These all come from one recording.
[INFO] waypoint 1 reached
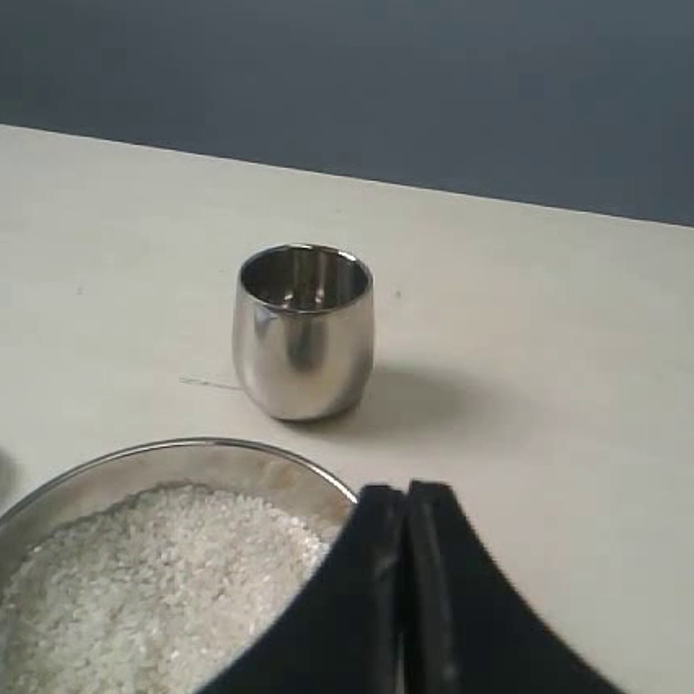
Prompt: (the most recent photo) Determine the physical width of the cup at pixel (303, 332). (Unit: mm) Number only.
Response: 69

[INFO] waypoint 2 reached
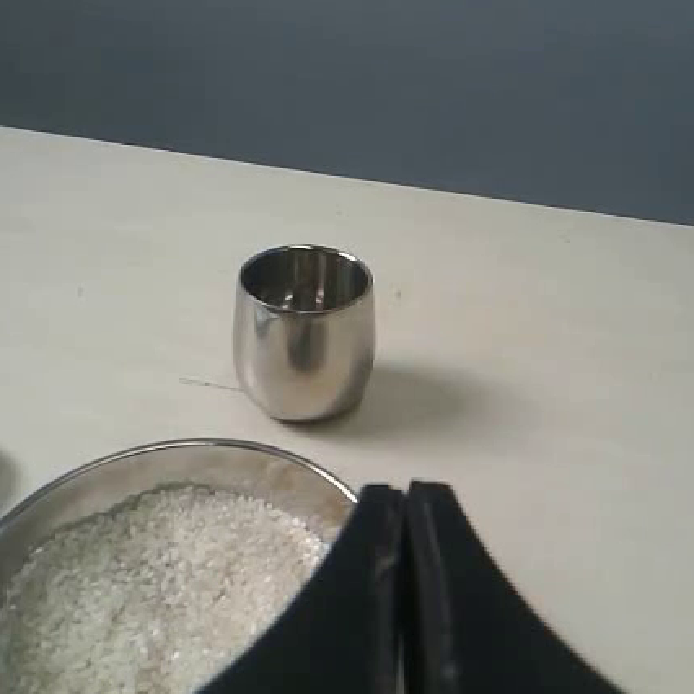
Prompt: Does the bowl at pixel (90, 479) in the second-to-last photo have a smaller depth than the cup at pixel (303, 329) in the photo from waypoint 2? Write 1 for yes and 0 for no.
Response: 1

